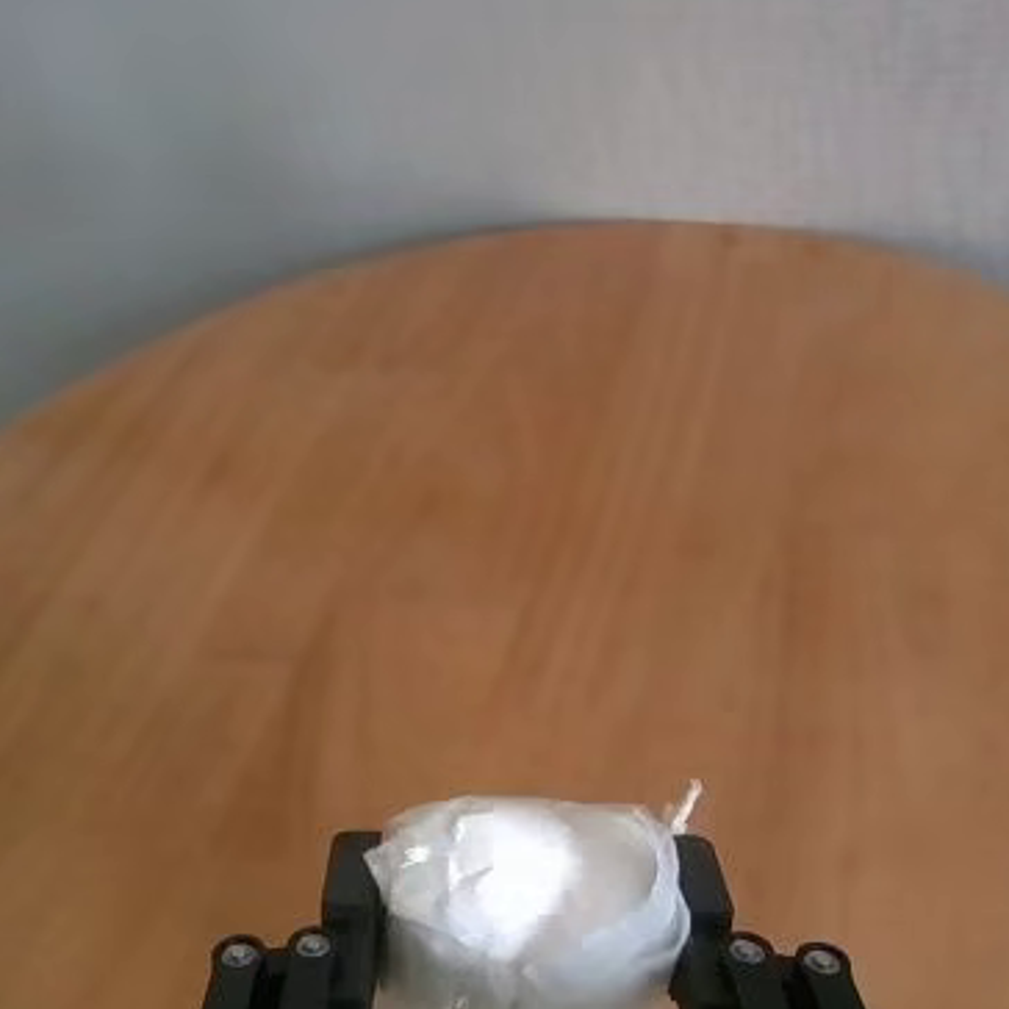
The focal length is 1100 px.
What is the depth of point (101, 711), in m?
0.40
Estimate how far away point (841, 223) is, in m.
0.47
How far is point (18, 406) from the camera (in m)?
1.12
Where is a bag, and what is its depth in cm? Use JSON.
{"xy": [519, 941], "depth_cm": 13.8}
